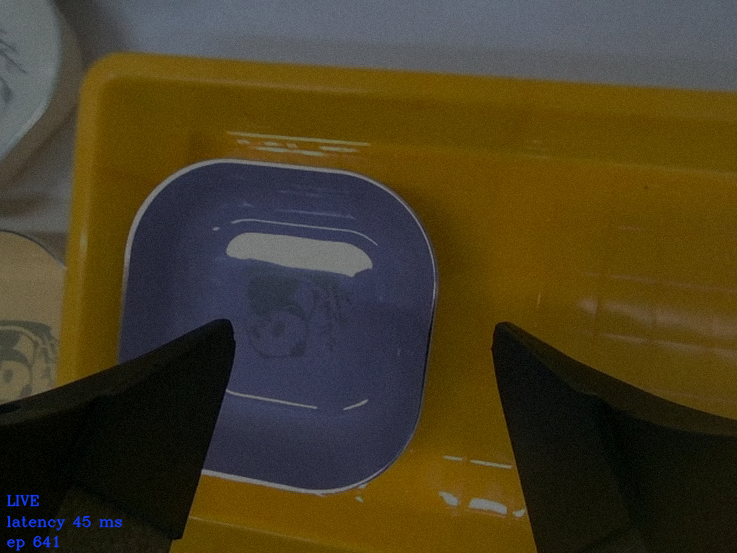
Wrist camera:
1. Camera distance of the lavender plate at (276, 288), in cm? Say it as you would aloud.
Twenty-three centimetres.
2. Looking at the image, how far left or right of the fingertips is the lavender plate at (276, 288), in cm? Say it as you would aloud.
Left by five centimetres.
